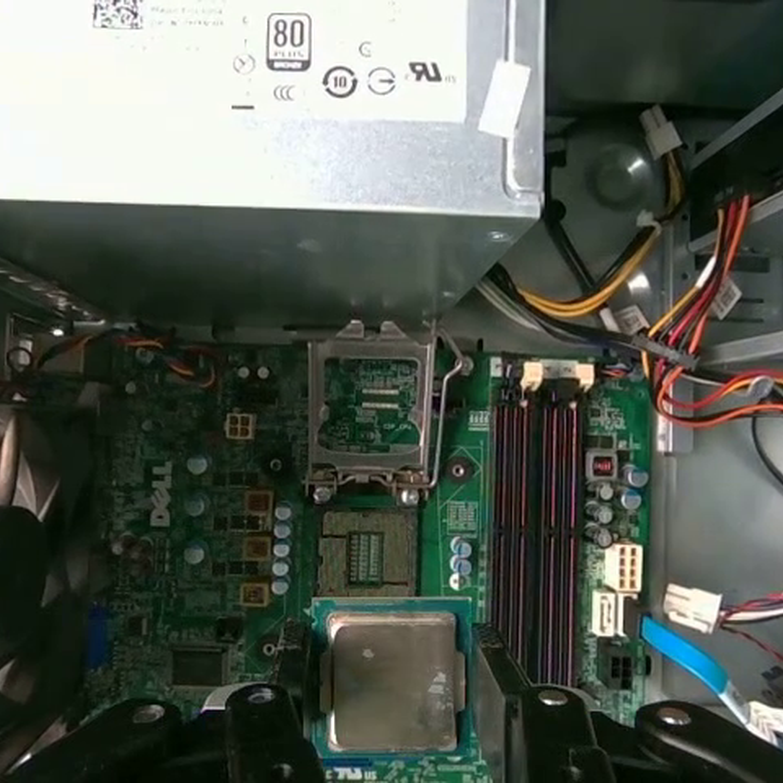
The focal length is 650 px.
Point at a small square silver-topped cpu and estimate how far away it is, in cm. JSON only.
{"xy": [393, 667], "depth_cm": 14.7}
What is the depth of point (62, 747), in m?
0.093
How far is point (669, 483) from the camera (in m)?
0.282
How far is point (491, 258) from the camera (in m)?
0.158
